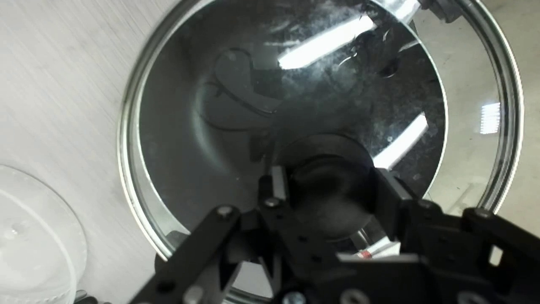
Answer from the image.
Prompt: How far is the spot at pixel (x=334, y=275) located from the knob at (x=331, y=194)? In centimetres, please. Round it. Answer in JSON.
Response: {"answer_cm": 8}

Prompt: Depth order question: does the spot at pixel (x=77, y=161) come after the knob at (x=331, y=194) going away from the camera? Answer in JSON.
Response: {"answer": true}

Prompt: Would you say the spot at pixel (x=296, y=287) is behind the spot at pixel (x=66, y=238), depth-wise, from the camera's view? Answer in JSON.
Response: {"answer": false}

